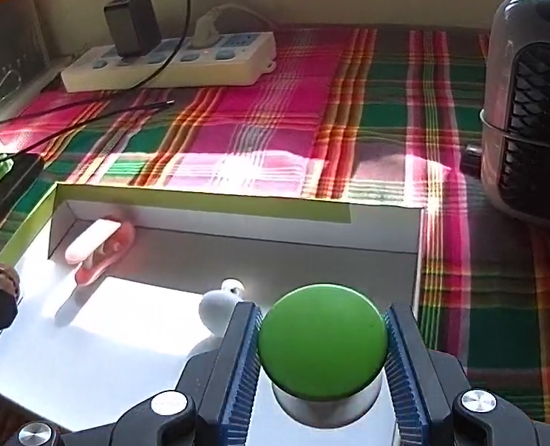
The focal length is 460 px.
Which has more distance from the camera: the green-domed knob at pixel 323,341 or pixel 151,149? Pixel 151,149.
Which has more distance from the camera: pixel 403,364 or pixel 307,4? Pixel 307,4.
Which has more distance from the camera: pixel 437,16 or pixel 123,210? Pixel 437,16.
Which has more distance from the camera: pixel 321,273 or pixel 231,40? Pixel 231,40.
